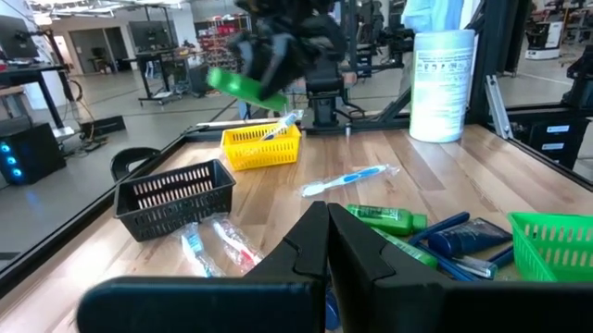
The distance between the lens and the spot at pixel (x=410, y=190) is 1.5 feet.
Of the spot at pixel (x=447, y=143) and the spot at pixel (x=159, y=54), the more remote from the camera is the spot at pixel (x=159, y=54).
Comparing the spot at pixel (x=197, y=107) and the spot at pixel (x=34, y=43), the smaller distance from the camera belongs to the spot at pixel (x=34, y=43).
Looking through the camera, the spot at pixel (x=564, y=41) is about 13.7 feet away.
